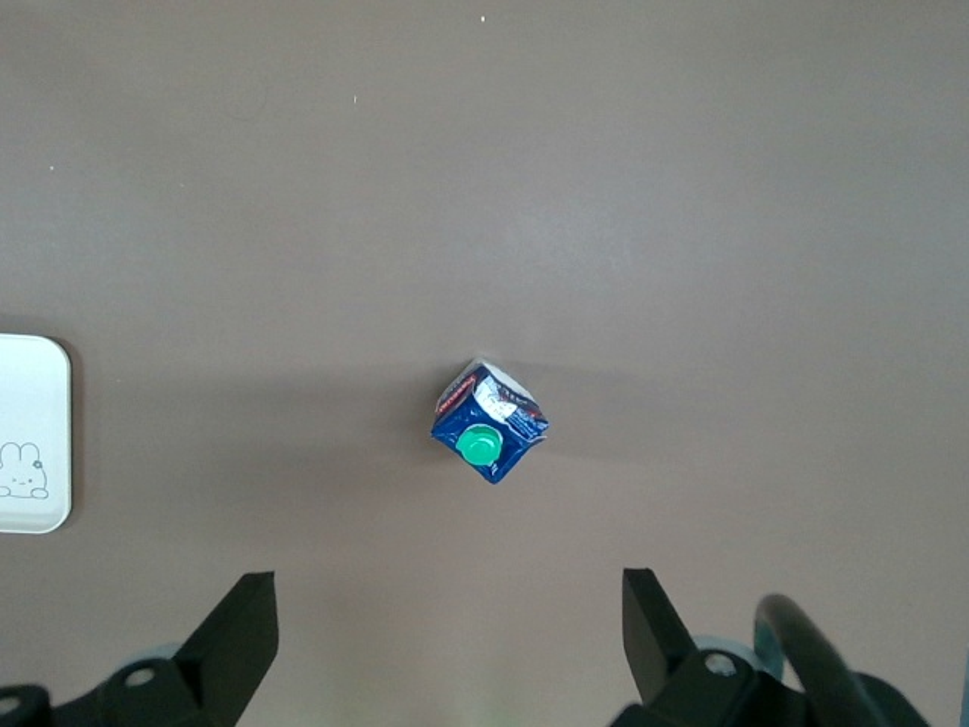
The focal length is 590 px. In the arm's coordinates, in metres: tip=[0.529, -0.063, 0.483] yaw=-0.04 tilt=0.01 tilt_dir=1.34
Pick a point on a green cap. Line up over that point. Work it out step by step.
Green cap: pixel (479, 443)
Spot straight below the gripper: (469, 408)
Error right in the image ~ 0.007 m
Error up in the image ~ -0.026 m
Image right, in the arm's axes = (cos(yaw), sin(yaw)) = (cos(-0.04), sin(-0.04)) = (0.999, -0.040)
Image up, in the arm's axes = (-sin(yaw), cos(yaw)) = (0.040, 0.999)
Move = error right * image right + error up * image up = 0.007 * (0.999, -0.040) + (-0.026) * (0.040, 0.999) = (0.006, -0.026) m
New position = tip + move = (0.529, -0.063) + (0.006, -0.026) = (0.535, -0.089) m
Distance to move = sqrt(0.006**2 + (-0.026)**2) = 0.027 m
Lined up before the move (within 0.02 m)? 0.027 >= 0.02, so no
